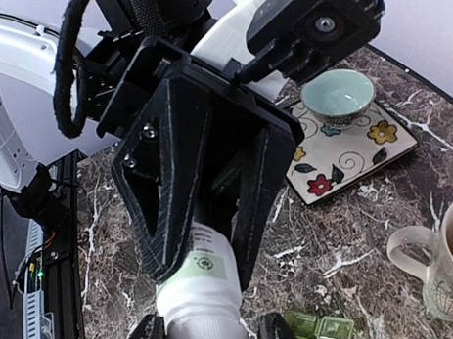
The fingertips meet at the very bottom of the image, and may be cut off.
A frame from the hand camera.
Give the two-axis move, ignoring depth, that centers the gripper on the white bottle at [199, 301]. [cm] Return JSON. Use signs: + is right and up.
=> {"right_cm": -0.4, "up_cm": 0.7}
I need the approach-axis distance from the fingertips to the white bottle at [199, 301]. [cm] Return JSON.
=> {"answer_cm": 0.5}
